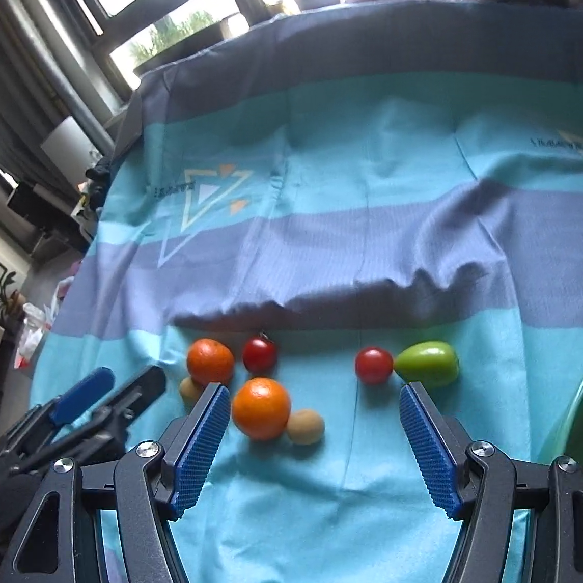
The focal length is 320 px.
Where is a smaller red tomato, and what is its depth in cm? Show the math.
Position in the image: (373, 361)
Endpoints: (373, 346), (373, 384)
Span in pixels = 384 - 346 = 38 px
Actual span ≈ 2.7 cm
Distance from the camera = focal length × actual span / span in pixels = 320 × 2.7 / 38 = 22.7 cm
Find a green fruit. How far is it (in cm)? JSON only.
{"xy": [433, 364], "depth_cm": 19.2}
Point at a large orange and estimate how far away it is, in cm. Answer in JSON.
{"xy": [260, 410], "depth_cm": 20.2}
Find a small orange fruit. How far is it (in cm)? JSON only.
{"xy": [209, 361], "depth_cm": 24.3}
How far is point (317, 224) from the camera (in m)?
0.332
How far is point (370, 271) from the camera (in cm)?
24.8
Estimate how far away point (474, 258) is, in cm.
21.4
